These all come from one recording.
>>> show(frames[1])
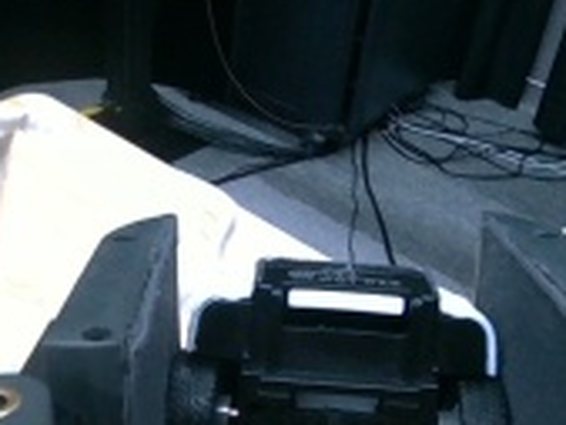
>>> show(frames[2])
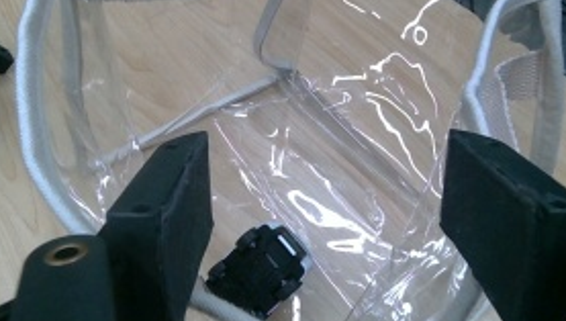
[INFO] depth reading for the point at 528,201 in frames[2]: 7.1 centimeters.
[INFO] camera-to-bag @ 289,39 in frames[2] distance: 33.9 centimeters.
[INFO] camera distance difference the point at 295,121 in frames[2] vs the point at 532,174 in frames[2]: 29.2 centimeters.
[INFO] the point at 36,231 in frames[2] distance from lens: 30.1 centimeters.
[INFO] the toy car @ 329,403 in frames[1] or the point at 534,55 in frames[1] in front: The toy car @ 329,403 in frames[1].
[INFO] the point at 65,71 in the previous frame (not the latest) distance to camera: 172.5 centimeters.
